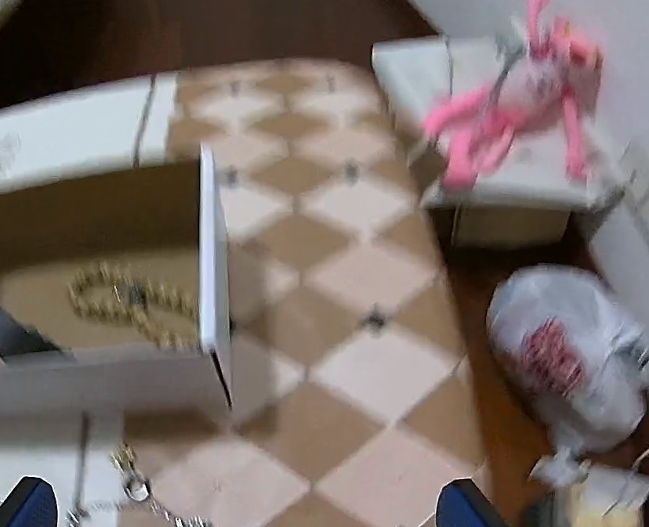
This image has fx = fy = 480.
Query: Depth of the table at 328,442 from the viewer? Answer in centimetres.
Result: 22.8
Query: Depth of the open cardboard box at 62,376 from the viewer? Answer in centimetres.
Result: 18.3
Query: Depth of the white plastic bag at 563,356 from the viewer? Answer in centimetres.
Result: 56.1
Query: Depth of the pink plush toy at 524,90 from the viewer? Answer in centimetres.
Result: 73.8
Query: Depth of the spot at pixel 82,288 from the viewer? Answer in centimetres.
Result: 27.3
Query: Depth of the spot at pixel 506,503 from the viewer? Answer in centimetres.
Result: 60.9
